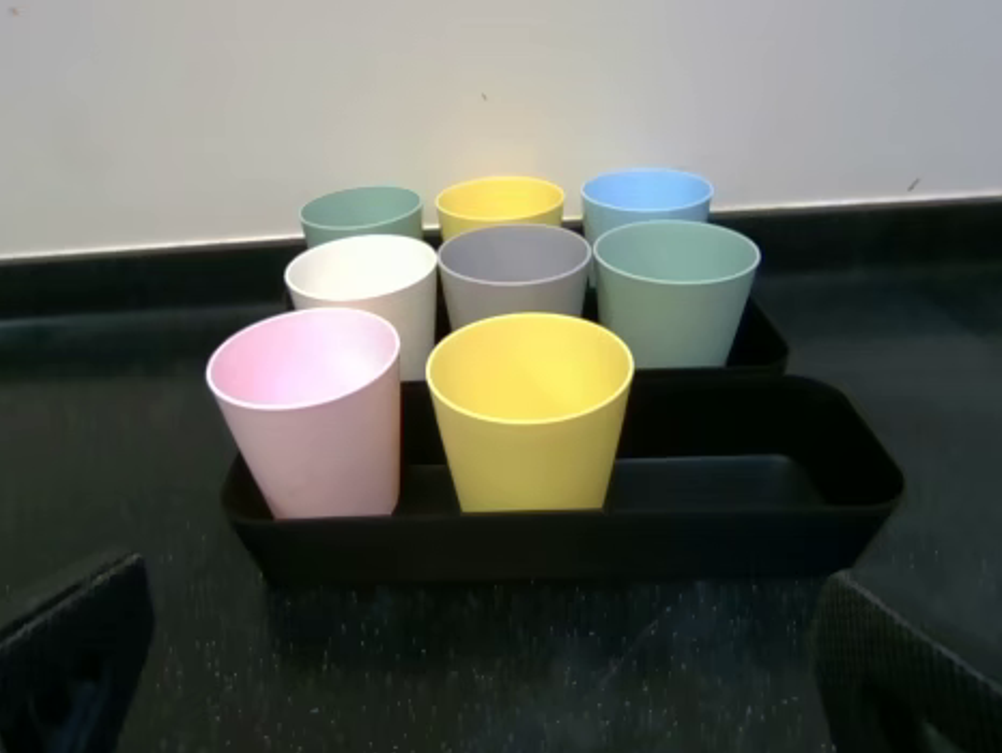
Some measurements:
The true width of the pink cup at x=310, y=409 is 3 in.
